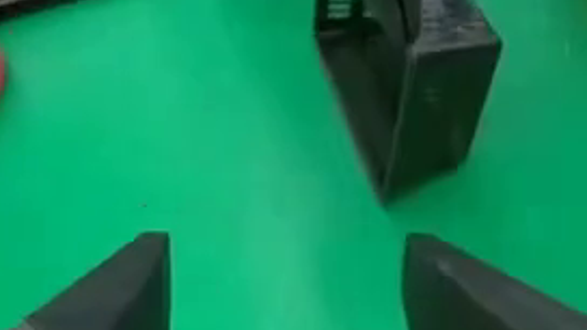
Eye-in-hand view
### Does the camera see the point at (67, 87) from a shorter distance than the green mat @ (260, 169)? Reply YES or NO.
NO

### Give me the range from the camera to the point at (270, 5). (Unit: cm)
52.7

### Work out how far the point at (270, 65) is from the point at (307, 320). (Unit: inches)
7.7

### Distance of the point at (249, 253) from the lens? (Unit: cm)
39.6

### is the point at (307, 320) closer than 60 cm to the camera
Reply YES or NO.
YES

